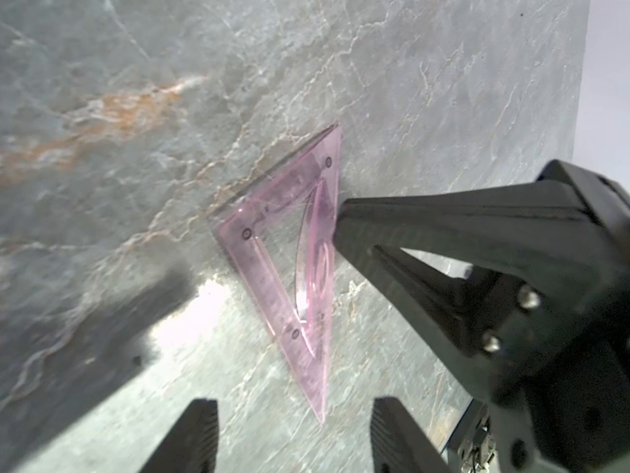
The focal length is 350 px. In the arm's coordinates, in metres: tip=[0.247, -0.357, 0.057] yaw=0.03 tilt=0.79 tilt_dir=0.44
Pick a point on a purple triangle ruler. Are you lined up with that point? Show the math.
Purple triangle ruler: at (303, 183)
Spot straight below the gripper: (215, 357)
Gap right in the picture ≈ 0.041 m
Gap up in the picture ≈ 0.055 m
Picture right, in the arm's axes = (cos(yaw), sin(yaw)) = (cos(0.03), sin(0.03)) = (1.000, 0.030)
Picture up, in the arm's axes = (-sin(yaw), cos(yaw)) = (-0.030, 1.000)
Move = gap right × picture right + gap up × picture up = 0.041 × (1.000, 0.030) + 0.055 × (-0.030, 1.000) = (0.039, 0.056) m
New position = tip + move = (0.247, -0.357) + (0.039, 0.056) = (0.286, -0.301) m
Distance to move = √(0.039² + 0.056²) = 0.068 m
Lined up (within 0.02 m)? 0.068 ≥ 0.02, so no
